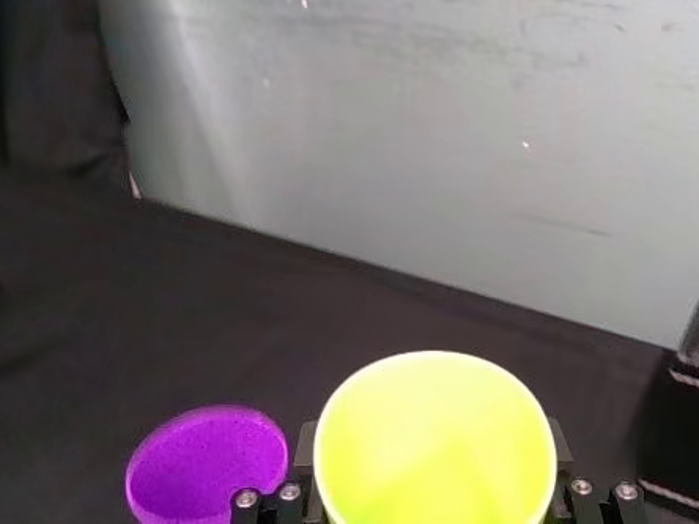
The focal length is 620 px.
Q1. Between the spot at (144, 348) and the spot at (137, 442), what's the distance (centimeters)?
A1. About 10.0 cm, straight-line.

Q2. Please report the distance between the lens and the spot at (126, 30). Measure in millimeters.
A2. About 1044 mm from the camera.

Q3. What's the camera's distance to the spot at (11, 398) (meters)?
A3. That's 0.422 m.

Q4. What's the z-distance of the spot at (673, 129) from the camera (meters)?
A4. Its depth is about 0.604 m.

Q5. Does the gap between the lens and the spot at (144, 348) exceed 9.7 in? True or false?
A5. True

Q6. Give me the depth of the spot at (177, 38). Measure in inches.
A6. The camera is 38.6 in from the spot at (177, 38).

